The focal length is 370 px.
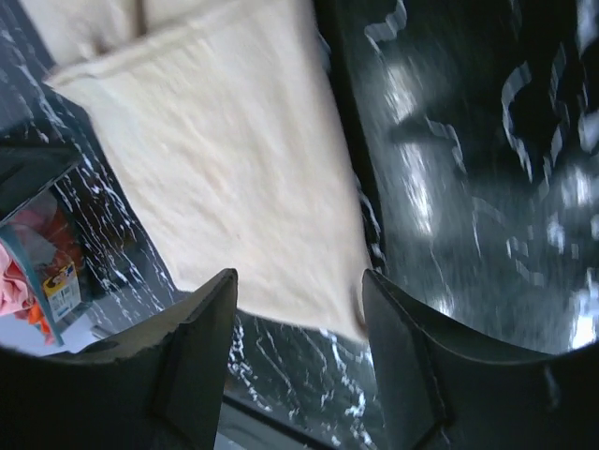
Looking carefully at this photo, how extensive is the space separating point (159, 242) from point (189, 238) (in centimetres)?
4.6

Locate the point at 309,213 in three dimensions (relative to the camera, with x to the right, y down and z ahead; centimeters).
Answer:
(0.4, -0.9, 21.5)

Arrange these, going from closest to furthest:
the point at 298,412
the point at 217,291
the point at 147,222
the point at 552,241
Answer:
the point at 217,291 < the point at 552,241 < the point at 147,222 < the point at 298,412

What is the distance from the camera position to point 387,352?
0.11 metres

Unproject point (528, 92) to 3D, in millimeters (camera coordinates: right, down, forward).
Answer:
(81, -49, 131)

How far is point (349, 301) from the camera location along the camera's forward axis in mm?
218

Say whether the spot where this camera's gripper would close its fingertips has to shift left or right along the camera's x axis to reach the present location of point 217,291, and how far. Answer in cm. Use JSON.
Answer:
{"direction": "left", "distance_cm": 2.5}

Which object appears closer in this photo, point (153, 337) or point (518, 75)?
point (153, 337)

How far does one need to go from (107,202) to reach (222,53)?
276 mm

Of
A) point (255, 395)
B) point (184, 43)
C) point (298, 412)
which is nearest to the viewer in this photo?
point (184, 43)

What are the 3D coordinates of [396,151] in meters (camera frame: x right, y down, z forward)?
(0.044, -0.037, 0.173)

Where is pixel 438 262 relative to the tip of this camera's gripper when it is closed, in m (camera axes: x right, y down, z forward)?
(0.073, -0.002, 0.043)

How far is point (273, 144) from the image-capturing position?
204 millimetres

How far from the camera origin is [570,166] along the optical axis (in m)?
0.14

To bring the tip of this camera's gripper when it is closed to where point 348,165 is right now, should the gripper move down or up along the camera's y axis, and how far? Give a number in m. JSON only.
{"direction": "up", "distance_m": 0.051}

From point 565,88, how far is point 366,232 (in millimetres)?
112

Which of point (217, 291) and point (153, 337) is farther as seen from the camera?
point (217, 291)

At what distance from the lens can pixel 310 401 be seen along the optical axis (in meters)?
0.37

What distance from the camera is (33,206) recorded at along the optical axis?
1.472 ft

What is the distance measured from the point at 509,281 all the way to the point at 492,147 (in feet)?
0.22

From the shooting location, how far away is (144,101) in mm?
242

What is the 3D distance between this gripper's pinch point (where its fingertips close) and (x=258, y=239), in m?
0.10

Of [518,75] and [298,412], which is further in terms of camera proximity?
[298,412]

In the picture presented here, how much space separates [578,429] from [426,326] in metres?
0.05

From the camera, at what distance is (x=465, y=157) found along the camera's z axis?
6.13 inches

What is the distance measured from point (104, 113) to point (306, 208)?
0.566 ft

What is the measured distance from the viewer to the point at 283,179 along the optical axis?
214 mm
